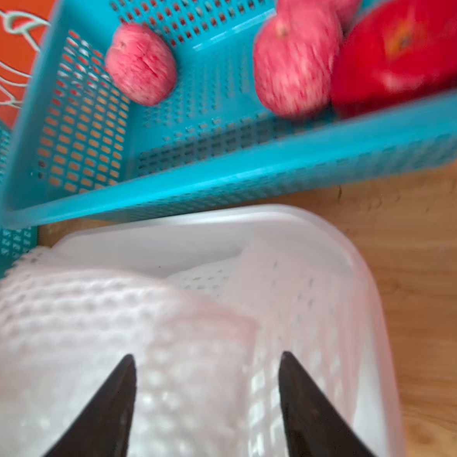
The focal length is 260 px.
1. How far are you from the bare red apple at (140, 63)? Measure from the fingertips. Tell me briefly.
From the fingertips, the distance to the bare red apple at (140, 63) comes to 0.273 m.
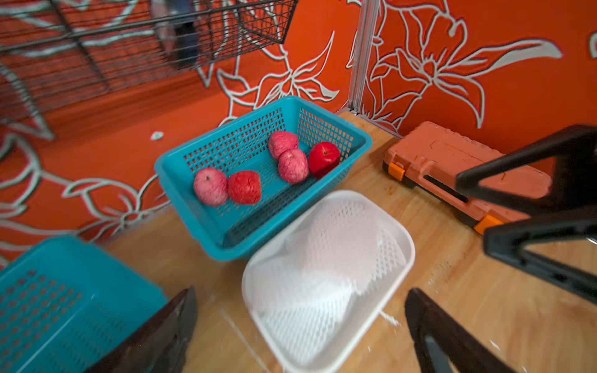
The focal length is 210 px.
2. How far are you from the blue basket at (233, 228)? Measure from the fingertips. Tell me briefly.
From the fingertips, the distance to the blue basket at (233, 228) comes to 0.340 m.
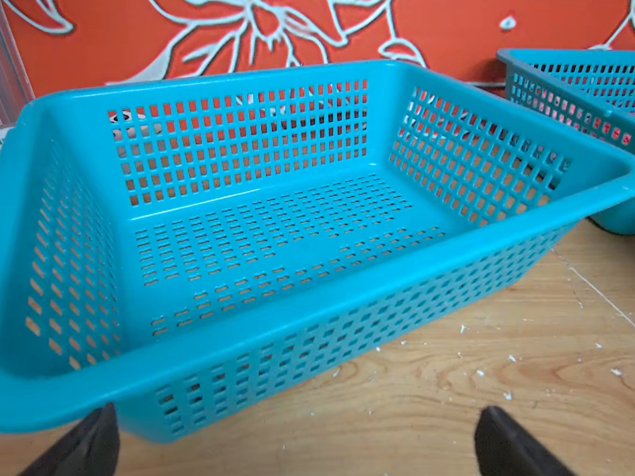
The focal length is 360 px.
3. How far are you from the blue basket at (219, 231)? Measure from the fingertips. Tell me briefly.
From the fingertips, the distance to the blue basket at (219, 231) comes to 0.235 m.
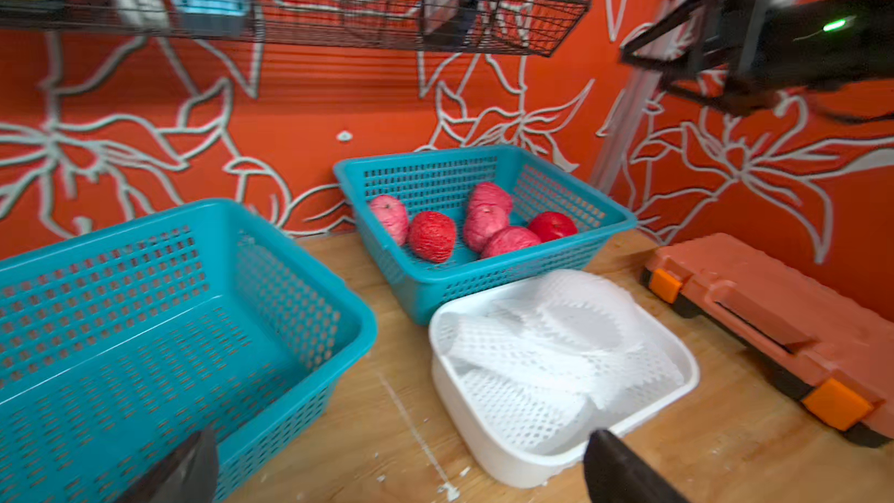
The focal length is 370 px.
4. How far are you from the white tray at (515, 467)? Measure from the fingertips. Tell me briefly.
From the fingertips, the distance to the white tray at (515, 467) comes to 0.227 m.
